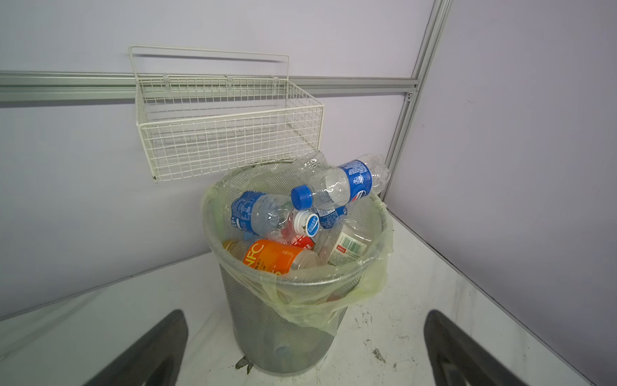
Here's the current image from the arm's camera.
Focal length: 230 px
Can you estimate how far the spot at [547, 175] is from the blue-labelled bottle at [345, 183]?
A: 75 centimetres B: 51 centimetres C: 24 centimetres D: 35 centimetres
Answer: B
In this picture, how far from the camera is the blue-labelled bottle at [345, 183]?
A: 32 centimetres B: 20 centimetres C: 12 centimetres
Answer: A
Which is closer to the camera if you compare the spot at [284, 339] and the spot at [355, 1]?
A: the spot at [284, 339] B: the spot at [355, 1]
Answer: A
What is the distance between the camera and the spot at [267, 257]?
A: 19 centimetres B: 46 centimetres C: 29 centimetres D: 72 centimetres
Answer: C
Would the spot at [374, 64] be more than 34 centimetres from the camera in this shot?
A: No B: Yes
Answer: B
Could you work out the distance between the spot at [284, 339] and the spot at [355, 1]?
A: 20 centimetres B: 35 centimetres C: 11 centimetres D: 61 centimetres
Answer: D
Depth estimate for the spot at [547, 175], please.
A: 207 centimetres B: 51 centimetres C: 103 centimetres
Answer: B
